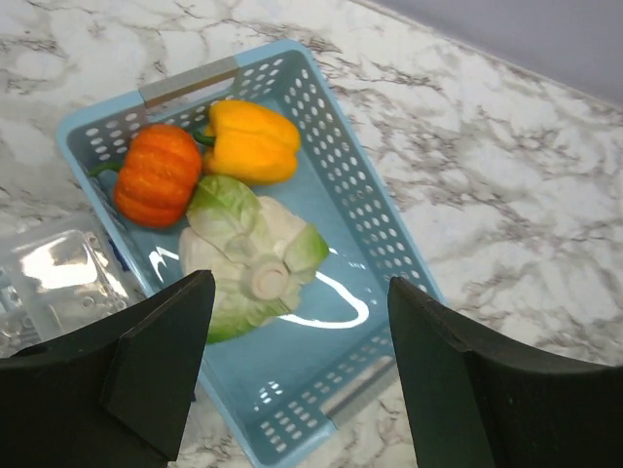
With respect to the fingers, the red-orange toy vegetable is located on the left.
The side of the gripper that the cabbage @ (260, 251) is on is the left.
Moving straight along its axis, the tool tip reaches the level of the blue basket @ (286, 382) after 48 mm.
The blue basket is positioned to the gripper's left.
In the gripper's forward direction, the gap from the tips to the red-orange toy vegetable measures 137 mm.
The cabbage @ (260, 251) is at a depth of 290 mm.
